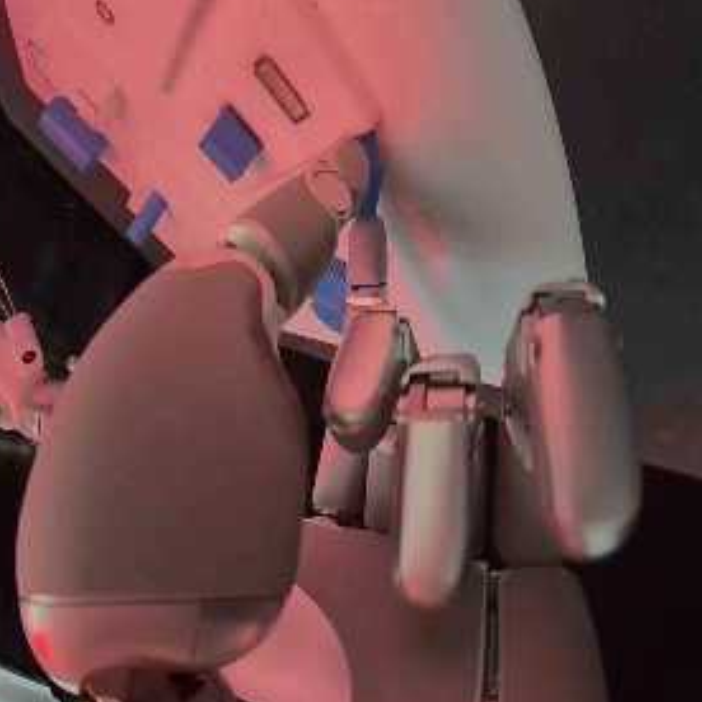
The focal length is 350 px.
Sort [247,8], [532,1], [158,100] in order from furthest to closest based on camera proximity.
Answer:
[158,100] → [247,8] → [532,1]

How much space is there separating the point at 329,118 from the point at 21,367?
395mm

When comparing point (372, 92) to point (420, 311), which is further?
point (420, 311)

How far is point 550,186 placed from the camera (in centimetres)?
10.8

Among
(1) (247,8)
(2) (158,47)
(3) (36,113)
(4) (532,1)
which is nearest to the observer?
(4) (532,1)

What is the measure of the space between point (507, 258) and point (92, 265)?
4.564ft

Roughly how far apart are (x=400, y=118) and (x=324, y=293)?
118 mm

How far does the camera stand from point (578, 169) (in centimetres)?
9.7

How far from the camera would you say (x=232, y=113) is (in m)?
0.135

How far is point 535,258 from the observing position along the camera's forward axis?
0.444ft

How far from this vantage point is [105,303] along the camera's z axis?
1.111m

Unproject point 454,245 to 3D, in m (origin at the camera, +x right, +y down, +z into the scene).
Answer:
(0.049, -0.039, 0.155)

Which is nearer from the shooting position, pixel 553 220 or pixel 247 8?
pixel 247 8

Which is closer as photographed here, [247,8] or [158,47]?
[247,8]

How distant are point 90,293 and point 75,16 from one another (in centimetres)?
125.5

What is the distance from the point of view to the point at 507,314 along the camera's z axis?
0.560ft

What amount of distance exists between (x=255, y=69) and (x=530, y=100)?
3.89 inches

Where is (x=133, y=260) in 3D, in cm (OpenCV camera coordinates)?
(-85.1, -28.0, 115.4)

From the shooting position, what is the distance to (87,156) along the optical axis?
22.4cm

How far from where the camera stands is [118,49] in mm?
125

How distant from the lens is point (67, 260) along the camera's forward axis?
0.965 m

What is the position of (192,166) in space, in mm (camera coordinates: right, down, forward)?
(-109, -103, 207)

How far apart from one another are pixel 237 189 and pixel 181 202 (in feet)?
0.274
